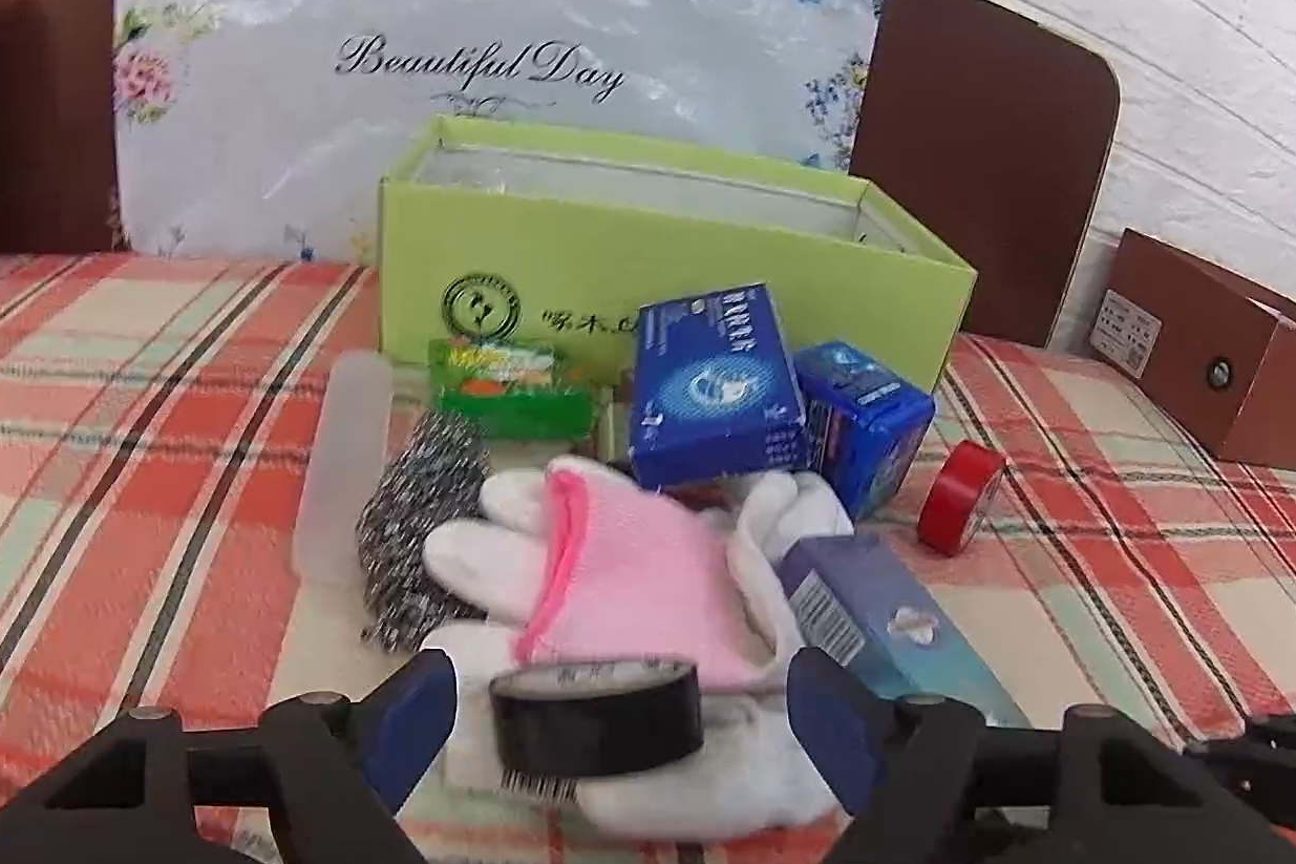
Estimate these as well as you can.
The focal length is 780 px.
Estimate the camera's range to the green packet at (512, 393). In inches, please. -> 11.4 inches
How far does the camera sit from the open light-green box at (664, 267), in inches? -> 12.9 inches
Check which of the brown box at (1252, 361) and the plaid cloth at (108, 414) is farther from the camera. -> The brown box
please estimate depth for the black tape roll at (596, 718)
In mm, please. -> 135 millimetres
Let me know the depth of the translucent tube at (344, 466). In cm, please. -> 27.9 centimetres
